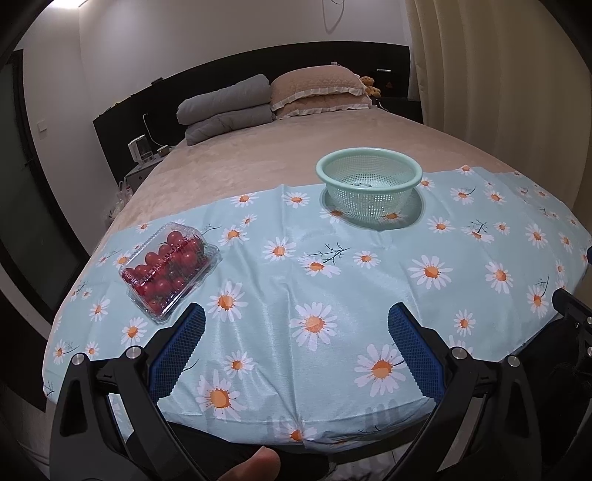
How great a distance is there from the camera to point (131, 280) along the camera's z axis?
285 millimetres

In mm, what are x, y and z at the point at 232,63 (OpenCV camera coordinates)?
(-488, -1380, 1328)

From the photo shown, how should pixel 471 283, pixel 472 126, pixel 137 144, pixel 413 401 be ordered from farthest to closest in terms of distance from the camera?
pixel 137 144, pixel 472 126, pixel 471 283, pixel 413 401

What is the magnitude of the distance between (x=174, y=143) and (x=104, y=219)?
938 millimetres

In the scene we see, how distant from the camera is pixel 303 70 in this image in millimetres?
1291

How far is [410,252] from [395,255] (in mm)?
28

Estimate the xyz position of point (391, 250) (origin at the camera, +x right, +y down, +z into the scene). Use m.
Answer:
(0.150, 0.015, 0.334)

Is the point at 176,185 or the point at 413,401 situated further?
the point at 176,185

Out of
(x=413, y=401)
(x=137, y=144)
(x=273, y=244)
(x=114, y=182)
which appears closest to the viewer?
(x=413, y=401)

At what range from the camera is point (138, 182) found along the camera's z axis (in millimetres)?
1412

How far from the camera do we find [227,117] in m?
1.250

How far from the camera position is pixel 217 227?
45.0 centimetres

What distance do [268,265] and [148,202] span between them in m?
0.605

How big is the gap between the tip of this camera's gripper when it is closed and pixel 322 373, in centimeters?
14.9

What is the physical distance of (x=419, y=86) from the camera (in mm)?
1310

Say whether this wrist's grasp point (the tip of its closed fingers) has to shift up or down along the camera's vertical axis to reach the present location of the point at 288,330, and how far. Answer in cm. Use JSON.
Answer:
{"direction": "down", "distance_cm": 7.4}

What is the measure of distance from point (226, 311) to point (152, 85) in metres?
2.031

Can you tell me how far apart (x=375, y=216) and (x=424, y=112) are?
167.4 cm

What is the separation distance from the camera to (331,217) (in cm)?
41.0

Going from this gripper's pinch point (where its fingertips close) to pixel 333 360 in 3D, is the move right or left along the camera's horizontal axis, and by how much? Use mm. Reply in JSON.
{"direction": "right", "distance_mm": 44}

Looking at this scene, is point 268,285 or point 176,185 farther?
point 176,185

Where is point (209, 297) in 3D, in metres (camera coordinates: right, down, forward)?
(-0.127, 0.083, 0.312)

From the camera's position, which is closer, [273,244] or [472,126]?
[273,244]

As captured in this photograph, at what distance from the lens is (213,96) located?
3.841ft

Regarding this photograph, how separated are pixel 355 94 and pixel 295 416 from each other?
163.8 cm

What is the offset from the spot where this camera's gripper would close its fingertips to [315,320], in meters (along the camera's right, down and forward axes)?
(0.025, 0.061, 0.134)

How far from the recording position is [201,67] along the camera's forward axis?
4.261 feet
